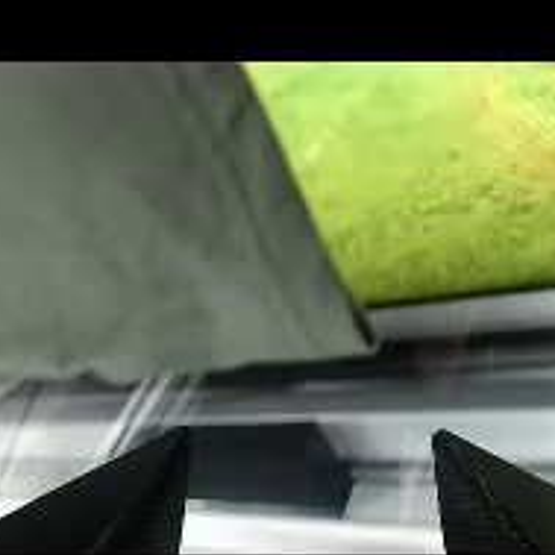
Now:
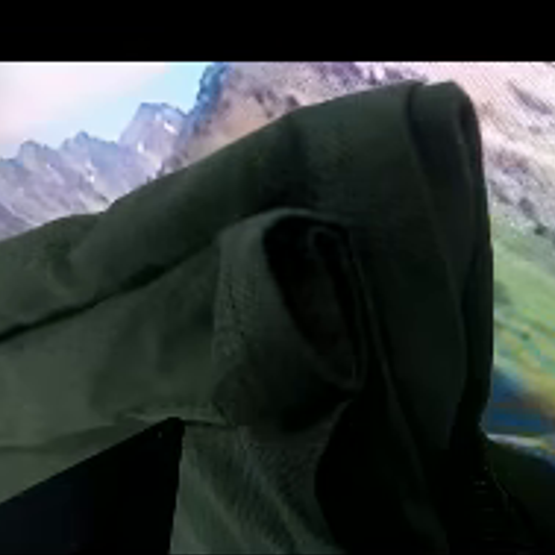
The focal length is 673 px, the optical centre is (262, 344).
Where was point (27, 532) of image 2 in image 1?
on the gripper
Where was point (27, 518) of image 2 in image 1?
on the gripper
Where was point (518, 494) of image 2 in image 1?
on the gripper
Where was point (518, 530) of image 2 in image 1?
on the gripper
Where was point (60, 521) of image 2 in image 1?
on the gripper
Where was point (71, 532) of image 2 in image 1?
on the gripper
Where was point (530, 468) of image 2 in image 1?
on the gripper
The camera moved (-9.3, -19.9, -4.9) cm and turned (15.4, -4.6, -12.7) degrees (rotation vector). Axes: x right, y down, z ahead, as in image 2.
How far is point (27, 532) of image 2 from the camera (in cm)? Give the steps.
In image 1: it moves with the camera, so can't triangulate
Depth ~ 10.5 cm
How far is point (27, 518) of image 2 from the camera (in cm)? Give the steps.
In image 1: it moves with the camera, so can't triangulate
Depth ~ 11.1 cm
